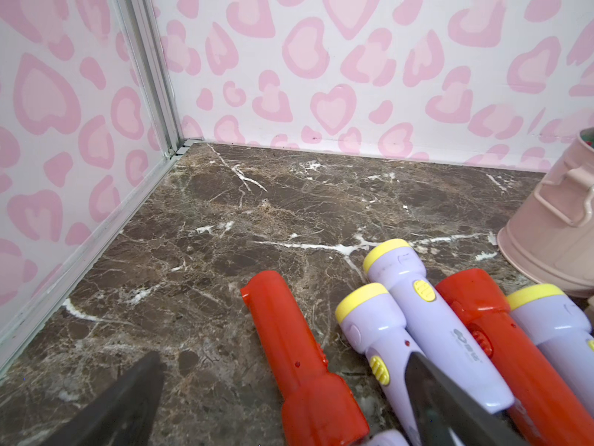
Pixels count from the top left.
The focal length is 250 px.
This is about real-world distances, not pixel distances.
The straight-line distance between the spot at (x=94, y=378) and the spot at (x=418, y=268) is 26.1 centimeters.
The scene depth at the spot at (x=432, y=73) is 37.2 centimeters.
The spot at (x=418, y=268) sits 21.2 centimeters from the camera.
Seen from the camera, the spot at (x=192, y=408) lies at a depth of 16.8 centimeters.
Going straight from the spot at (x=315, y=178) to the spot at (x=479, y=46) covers 27.3 centimeters.
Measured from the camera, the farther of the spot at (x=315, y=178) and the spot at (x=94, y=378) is the spot at (x=315, y=178).
